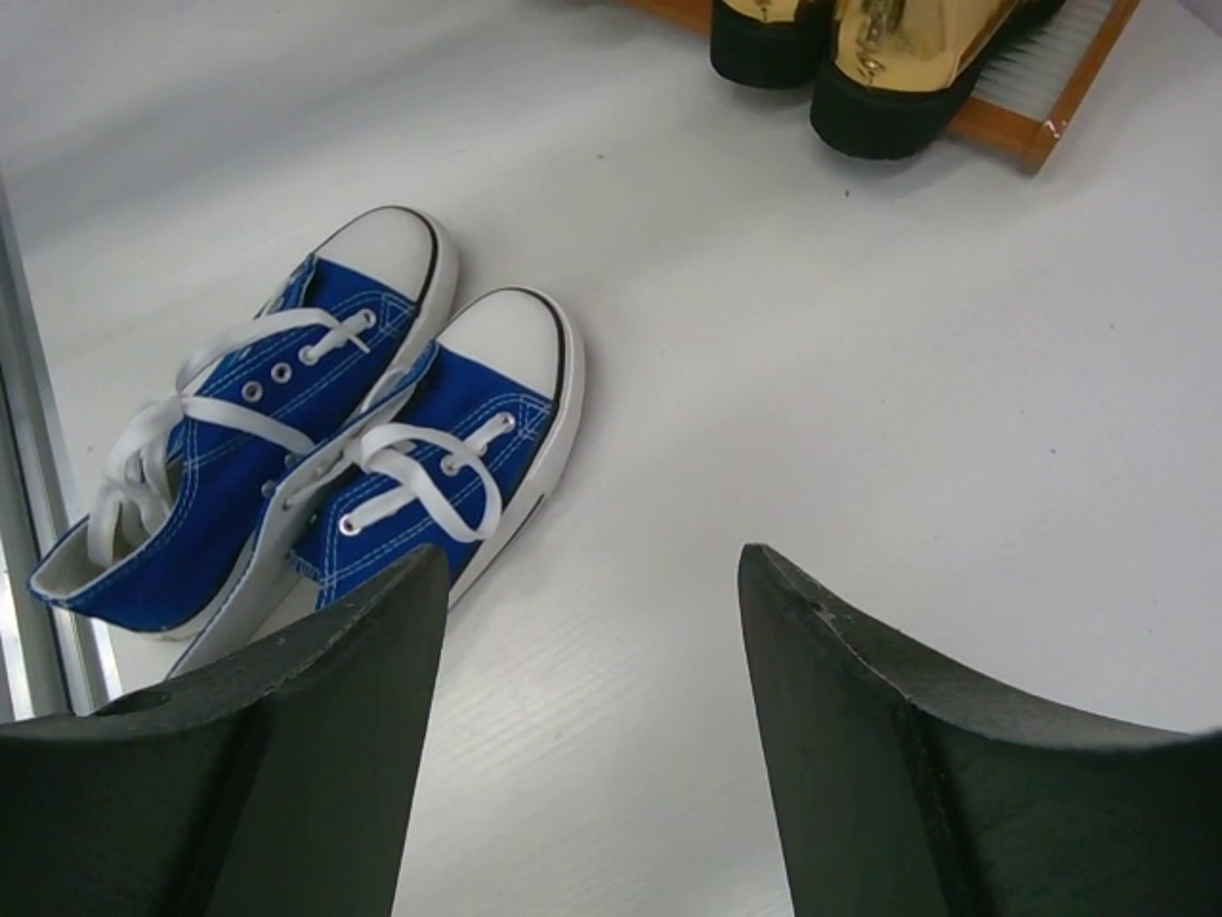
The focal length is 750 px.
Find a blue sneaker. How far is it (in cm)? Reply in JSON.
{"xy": [159, 554], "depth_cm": 30.9}
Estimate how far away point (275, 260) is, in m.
0.439
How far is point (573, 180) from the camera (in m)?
0.441
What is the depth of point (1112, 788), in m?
0.045
